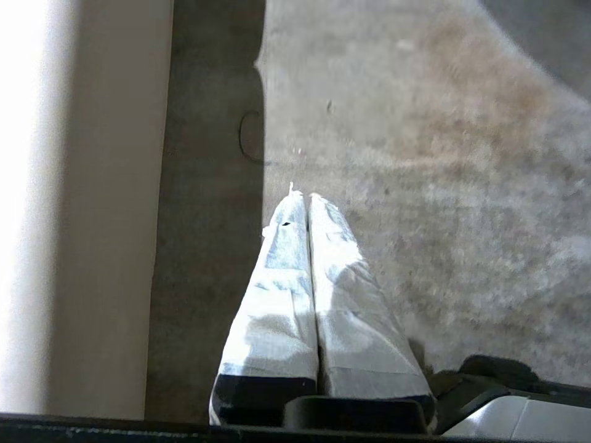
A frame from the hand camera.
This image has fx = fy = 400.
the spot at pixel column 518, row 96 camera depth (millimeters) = 694
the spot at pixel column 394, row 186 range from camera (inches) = 25.8
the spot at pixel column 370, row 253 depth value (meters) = 0.636
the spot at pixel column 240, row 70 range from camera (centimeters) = 66.0
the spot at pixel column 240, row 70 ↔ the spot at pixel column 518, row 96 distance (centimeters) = 46.9
